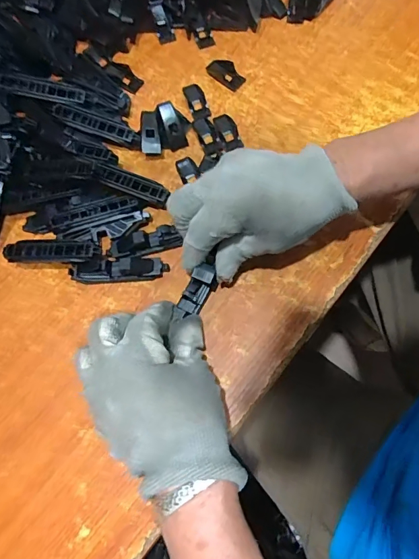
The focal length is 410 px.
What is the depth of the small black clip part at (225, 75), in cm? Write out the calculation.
Edge pixels: (211, 61), (242, 85)
Actual span ≈ 3.9 cm
Span in pixels = sqrt((242 - 211)^2 + (85 - 61)^2) = 39 px
Distance = focal length * actual span / span in pixels = 410 * 3.9 / 39 = 41.0 cm
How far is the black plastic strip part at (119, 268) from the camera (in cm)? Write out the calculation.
Edge pixels: (69, 273), (169, 266)
Actual span ≈ 8.5 cm
Span in pixels = sqrt((169 - 69)^2 + (273 - 266)^2) = 100 px
Distance = focal length * actual span / span in pixels = 410 * 8.5 / 100 = 34.9 cm
